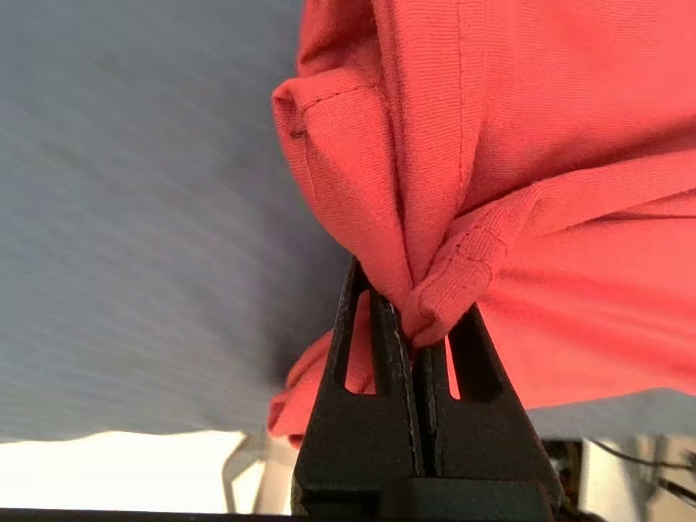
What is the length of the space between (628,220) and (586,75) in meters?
0.043

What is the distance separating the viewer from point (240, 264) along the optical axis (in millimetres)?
156

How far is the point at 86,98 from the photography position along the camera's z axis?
0.430 feet

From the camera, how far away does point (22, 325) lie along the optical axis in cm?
15.3

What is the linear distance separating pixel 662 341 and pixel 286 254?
0.414 ft

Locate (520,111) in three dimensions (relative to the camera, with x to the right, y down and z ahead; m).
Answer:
(0.044, -0.038, 0.119)

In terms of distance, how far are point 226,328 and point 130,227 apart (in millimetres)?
48

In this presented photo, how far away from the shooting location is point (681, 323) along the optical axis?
0.478 feet

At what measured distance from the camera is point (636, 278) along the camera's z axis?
0.138m

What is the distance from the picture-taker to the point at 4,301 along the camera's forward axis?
0.149 m

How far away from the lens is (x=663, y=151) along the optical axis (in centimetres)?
12.9

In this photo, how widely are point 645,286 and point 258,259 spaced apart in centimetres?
12.1

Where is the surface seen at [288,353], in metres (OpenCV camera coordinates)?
(-0.022, 0.035, 0.177)

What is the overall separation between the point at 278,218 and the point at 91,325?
7.3 centimetres

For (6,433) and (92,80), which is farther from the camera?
(6,433)

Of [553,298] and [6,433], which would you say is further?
[6,433]

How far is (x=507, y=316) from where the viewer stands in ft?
0.465

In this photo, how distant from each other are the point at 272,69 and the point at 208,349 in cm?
10.0

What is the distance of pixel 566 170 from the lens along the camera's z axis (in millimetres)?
127

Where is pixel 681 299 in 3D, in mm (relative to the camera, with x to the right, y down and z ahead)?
(103, 12, 142)

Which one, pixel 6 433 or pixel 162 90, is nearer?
pixel 162 90
